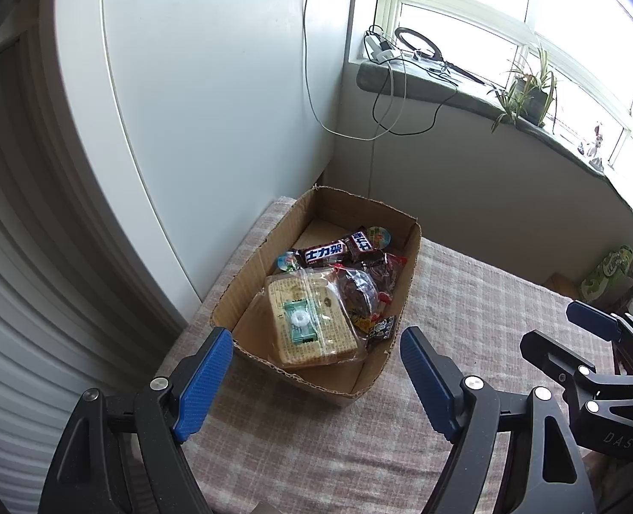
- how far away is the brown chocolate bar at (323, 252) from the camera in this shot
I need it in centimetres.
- About 35.0 centimetres
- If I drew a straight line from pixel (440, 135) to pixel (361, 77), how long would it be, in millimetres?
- About 259 millimetres
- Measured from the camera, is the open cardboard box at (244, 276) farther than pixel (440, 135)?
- No
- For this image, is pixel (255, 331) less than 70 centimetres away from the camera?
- Yes
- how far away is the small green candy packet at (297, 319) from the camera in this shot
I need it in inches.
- About 10.2 inches
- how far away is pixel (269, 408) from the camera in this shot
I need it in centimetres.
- About 24.4 centimetres
